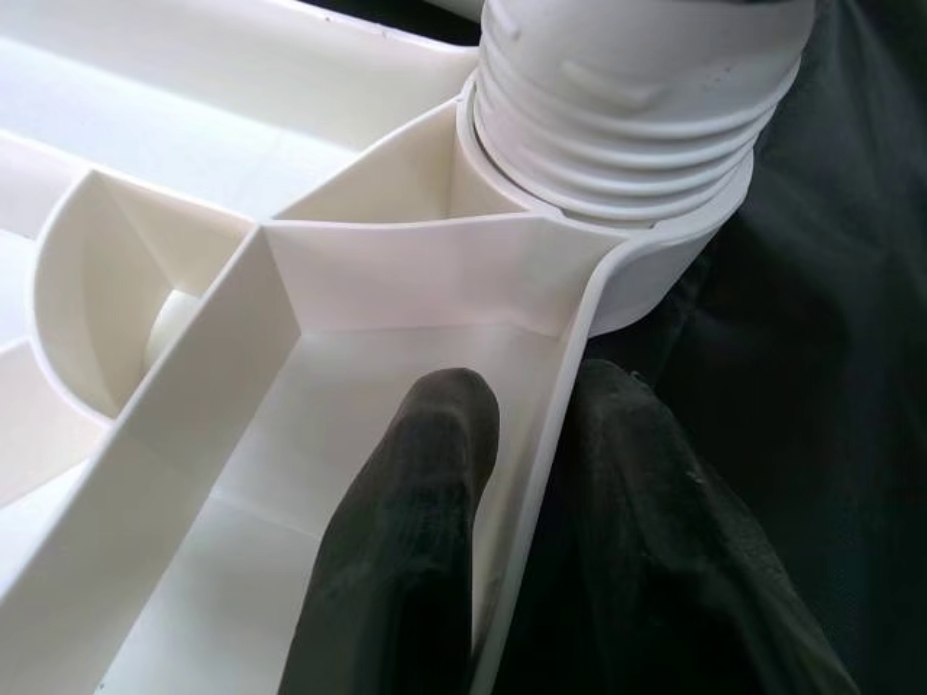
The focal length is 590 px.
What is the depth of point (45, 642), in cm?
8.7
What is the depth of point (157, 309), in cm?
14.0
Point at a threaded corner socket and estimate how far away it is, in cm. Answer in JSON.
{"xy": [638, 131], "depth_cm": 8.4}
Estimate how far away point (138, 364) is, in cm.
13.2
